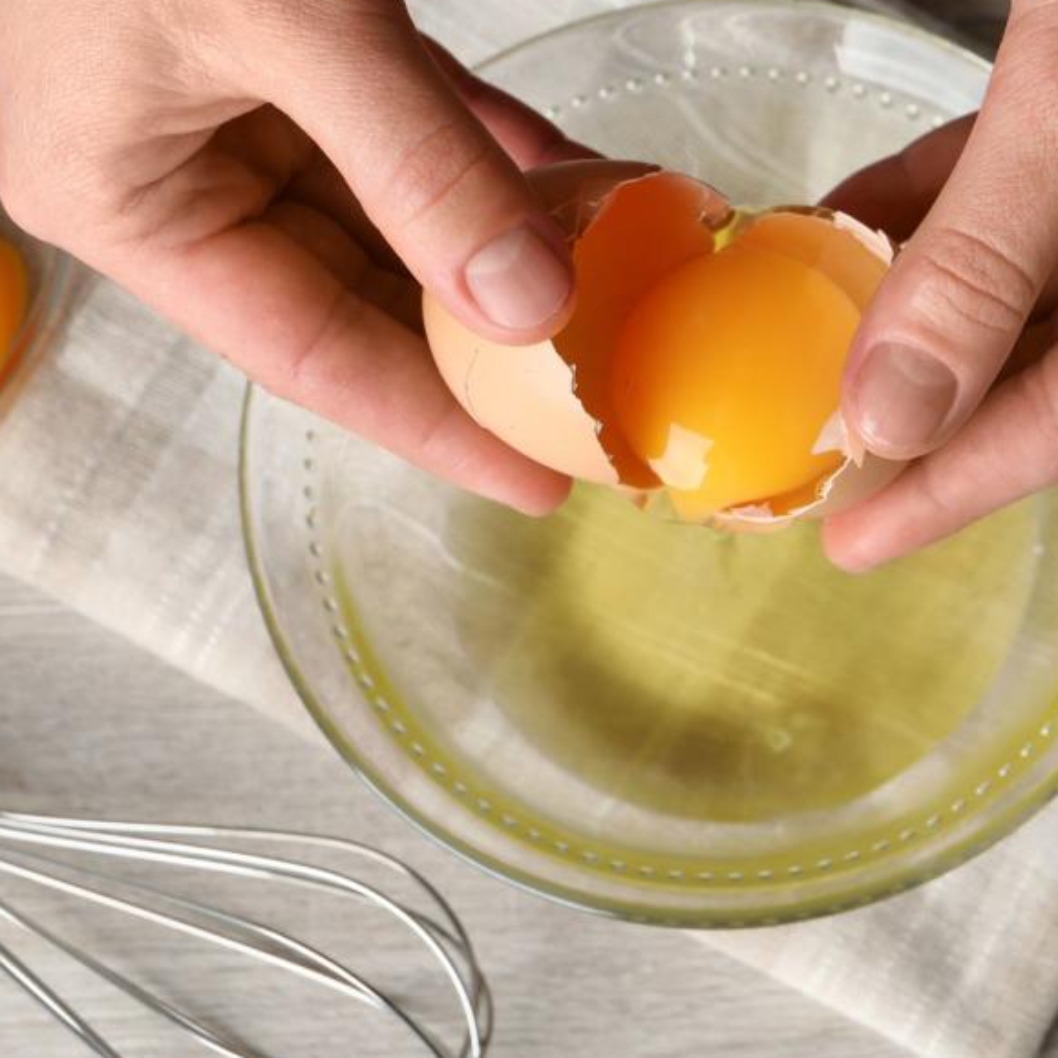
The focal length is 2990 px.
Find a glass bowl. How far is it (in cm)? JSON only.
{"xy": [711, 634], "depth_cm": 46.1}
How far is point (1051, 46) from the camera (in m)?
0.375
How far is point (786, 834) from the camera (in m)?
0.447
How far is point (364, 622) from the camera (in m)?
0.455
